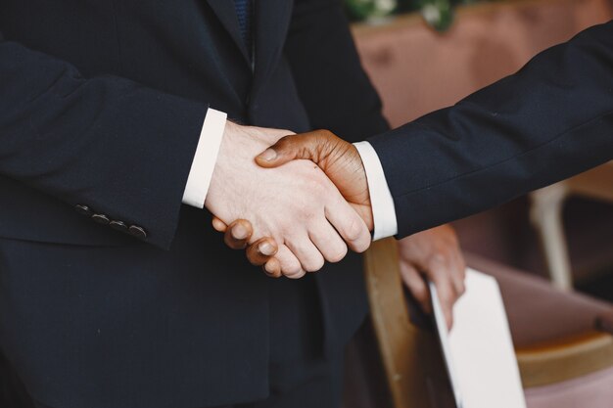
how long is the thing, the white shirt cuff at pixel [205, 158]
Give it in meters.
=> 0.068 meters.
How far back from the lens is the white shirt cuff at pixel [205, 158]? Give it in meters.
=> 0.787 meters.
